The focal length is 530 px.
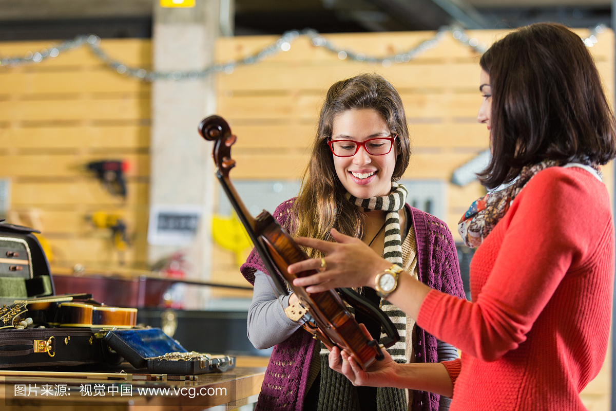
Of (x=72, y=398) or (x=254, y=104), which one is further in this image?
(x=254, y=104)

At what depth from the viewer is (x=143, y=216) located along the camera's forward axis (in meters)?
4.27

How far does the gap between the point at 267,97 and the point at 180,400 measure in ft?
11.1

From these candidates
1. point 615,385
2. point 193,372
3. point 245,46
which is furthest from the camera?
point 245,46

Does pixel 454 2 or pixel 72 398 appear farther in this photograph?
pixel 454 2

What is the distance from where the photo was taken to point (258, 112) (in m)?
4.16

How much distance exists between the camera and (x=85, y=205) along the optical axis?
14.4 feet

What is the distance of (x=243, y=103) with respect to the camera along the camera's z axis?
13.7 ft

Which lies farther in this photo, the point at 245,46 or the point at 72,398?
the point at 245,46

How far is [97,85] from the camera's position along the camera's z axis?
4406 mm

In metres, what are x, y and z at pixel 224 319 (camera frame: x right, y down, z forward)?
(-0.45, 0.61, 2.87)

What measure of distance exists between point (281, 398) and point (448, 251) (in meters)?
0.59

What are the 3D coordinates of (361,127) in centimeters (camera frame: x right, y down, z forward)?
(13, -20, 134)

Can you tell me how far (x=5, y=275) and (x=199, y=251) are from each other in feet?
8.76

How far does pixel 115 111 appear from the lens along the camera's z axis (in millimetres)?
4359

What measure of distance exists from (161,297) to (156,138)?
1592 mm

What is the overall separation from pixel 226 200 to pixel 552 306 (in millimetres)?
3383

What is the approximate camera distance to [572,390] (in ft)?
2.86

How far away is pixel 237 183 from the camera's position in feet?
13.5

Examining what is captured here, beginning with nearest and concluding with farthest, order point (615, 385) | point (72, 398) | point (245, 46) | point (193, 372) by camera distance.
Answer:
1. point (72, 398)
2. point (193, 372)
3. point (615, 385)
4. point (245, 46)

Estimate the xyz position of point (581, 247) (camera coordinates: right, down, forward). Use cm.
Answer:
(42, 6, 81)

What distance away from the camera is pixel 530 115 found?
872mm

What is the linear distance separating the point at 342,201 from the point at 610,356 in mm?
3112
